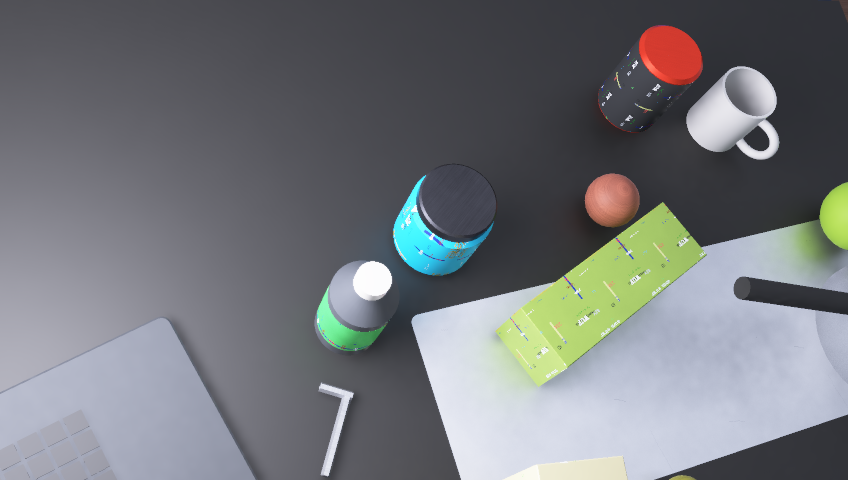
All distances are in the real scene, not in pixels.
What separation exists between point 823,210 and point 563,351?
40.4 cm

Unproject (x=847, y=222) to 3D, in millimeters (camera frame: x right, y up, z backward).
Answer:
(465, 19, -1007)

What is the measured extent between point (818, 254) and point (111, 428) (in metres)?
0.778

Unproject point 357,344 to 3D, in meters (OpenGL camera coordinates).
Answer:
(-0.060, -0.094, -0.827)

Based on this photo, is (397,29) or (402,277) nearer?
(402,277)

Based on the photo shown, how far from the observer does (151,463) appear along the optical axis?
2.514 ft

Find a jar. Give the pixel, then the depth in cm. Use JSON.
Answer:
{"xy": [445, 219], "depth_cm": 83.0}

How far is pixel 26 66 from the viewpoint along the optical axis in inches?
34.92

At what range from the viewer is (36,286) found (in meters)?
0.810

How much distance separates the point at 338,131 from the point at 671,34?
0.367 metres

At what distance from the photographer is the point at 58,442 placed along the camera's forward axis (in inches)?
29.69

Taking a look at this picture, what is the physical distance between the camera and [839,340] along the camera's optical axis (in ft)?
3.194

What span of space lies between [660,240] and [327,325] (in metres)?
0.342

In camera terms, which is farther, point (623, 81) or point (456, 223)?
point (623, 81)

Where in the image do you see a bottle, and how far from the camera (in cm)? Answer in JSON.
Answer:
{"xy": [356, 307], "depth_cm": 77.1}

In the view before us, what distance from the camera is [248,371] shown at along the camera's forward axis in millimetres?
829

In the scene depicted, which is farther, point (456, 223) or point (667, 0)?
point (667, 0)

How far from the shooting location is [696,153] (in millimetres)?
1059

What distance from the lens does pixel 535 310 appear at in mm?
844
